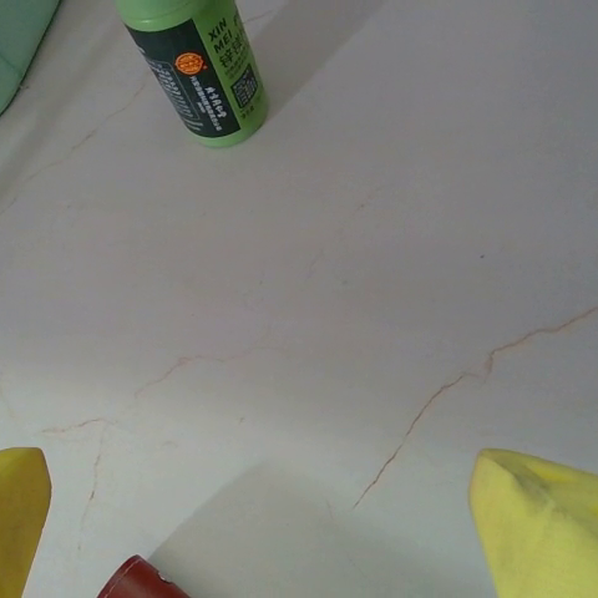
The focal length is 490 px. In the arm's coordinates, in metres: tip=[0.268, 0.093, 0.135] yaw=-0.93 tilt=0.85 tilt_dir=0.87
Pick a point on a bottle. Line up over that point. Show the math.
Bottle: at (193, 42)
Going straight down, the gripper lands at: (331, 479)
Offset right in the picture ~ -0.044 m
Offset up in the picture ~ 0.177 m
Picture right, in the arm's axes = (cos(yaw), sin(yaw)) = (cos(-0.93), sin(-0.93)) = (0.598, -0.802)
Picture up, in the arm's axes = (-sin(yaw), cos(yaw)) = (0.802, 0.598)
Move = offset right * picture right + offset up * picture up = -0.044 * (0.598, -0.802) + 0.177 * (0.802, 0.598) = (0.116, 0.141) m
Target = tip + move = (0.268, 0.093) + (0.116, 0.141) = (0.384, 0.234) m
Distance to move = sqrt(0.116**2 + 0.141**2) = 0.183 m
Lined up already (within 0.02 m)? 0.183 >= 0.02, so no
